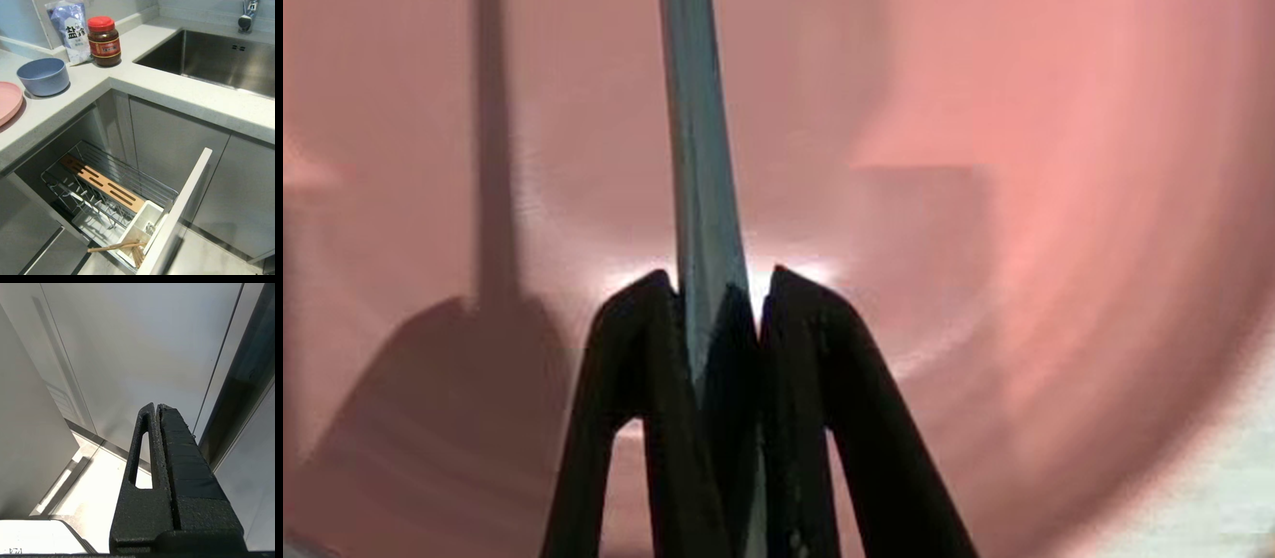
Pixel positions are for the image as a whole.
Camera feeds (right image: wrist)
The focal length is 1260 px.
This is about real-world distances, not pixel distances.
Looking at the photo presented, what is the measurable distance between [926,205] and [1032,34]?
0.032m

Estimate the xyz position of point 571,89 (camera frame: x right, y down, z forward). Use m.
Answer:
(-0.031, -0.028, 0.188)

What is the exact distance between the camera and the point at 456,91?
18.3cm

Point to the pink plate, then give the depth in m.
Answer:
(1067, 56), 0.208 m

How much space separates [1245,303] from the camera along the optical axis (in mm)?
190

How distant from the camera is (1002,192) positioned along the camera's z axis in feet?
0.669

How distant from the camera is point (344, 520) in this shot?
0.521 feet

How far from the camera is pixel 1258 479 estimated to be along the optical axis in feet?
0.700

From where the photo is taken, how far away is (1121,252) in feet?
0.663

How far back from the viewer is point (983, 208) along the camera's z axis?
0.666 ft

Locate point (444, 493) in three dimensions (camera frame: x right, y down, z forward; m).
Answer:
(-0.047, 0.030, 0.170)

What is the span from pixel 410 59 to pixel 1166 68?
0.116 m

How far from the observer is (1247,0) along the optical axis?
0.673 feet

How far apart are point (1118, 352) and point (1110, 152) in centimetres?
3.2
